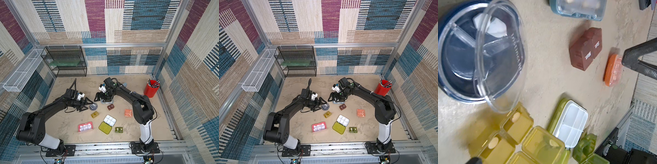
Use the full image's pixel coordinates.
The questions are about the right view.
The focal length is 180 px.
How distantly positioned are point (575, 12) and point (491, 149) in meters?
0.152

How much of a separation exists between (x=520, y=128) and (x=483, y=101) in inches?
1.94

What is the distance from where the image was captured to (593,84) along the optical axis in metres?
0.344

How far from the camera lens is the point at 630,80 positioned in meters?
0.581

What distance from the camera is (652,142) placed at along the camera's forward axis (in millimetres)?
757

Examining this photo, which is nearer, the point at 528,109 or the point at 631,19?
the point at 528,109

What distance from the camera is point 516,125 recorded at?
18.3 cm

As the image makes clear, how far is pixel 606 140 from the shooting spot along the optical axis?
548 millimetres

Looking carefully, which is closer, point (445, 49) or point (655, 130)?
point (445, 49)

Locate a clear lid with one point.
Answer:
[477, 51]

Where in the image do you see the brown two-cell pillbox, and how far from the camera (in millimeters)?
(586, 50), 235 millimeters

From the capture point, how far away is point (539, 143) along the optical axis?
0.194 m

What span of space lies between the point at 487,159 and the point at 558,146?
0.228 feet

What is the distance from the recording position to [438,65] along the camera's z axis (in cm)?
11.7

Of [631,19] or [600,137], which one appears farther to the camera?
[600,137]

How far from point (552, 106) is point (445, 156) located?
0.437 ft

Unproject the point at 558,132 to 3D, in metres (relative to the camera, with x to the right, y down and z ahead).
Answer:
(0.017, 0.066, 0.261)

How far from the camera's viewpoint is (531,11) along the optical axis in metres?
0.169

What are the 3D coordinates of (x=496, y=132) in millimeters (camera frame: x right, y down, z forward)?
(-46, 43, 174)
